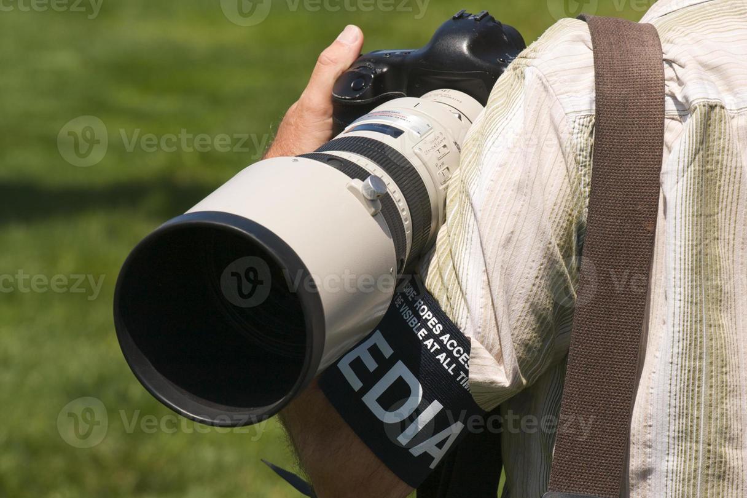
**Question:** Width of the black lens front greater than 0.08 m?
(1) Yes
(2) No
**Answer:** 1

